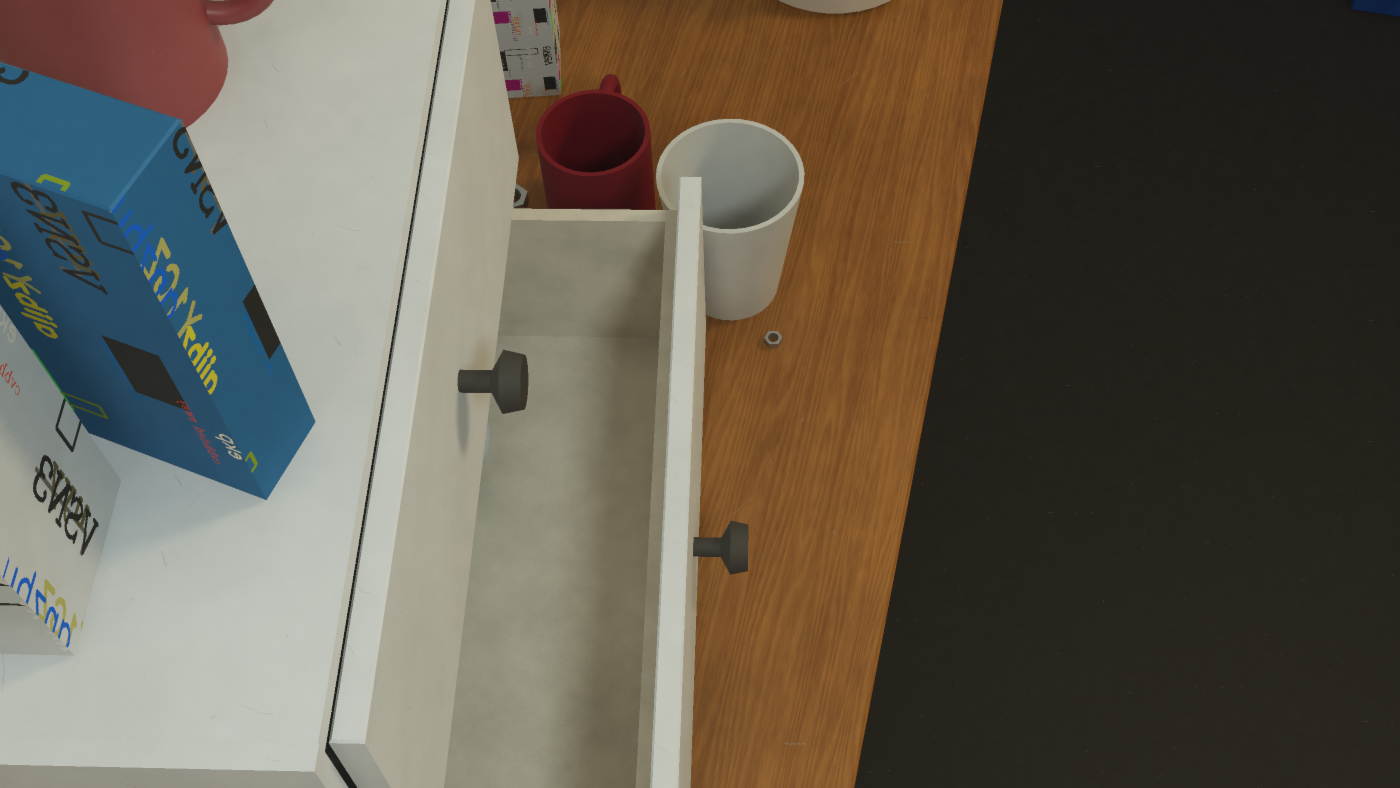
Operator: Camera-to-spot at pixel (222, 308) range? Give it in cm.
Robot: 48.2 cm.
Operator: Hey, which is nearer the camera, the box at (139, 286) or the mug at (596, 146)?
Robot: The box.
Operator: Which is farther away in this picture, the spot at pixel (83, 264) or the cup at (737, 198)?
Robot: The cup at (737, 198).
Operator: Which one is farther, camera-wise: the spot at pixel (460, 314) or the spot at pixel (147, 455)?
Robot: The spot at pixel (460, 314).
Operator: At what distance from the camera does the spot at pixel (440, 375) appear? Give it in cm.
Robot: 63.3 cm.
